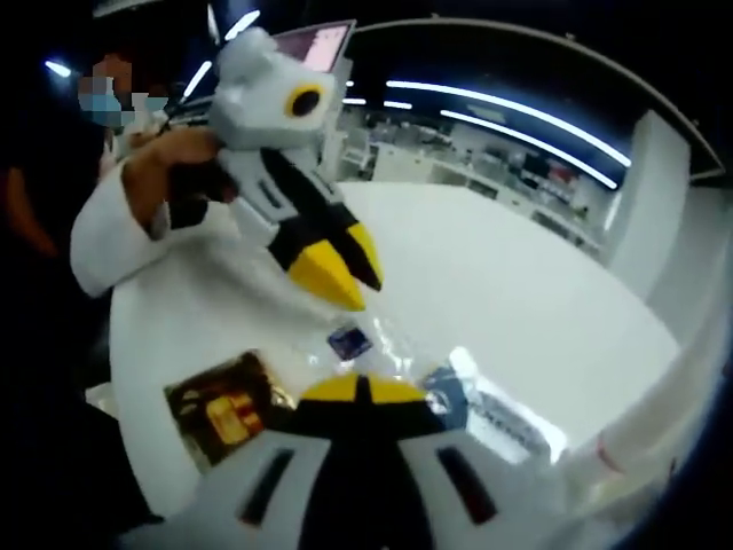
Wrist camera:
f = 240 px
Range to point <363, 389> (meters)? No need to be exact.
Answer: 0.10 meters
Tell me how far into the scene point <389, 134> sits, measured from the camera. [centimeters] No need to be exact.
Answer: 417 centimeters
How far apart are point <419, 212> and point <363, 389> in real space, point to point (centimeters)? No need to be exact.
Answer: 39 centimeters
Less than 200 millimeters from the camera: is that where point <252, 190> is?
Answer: yes
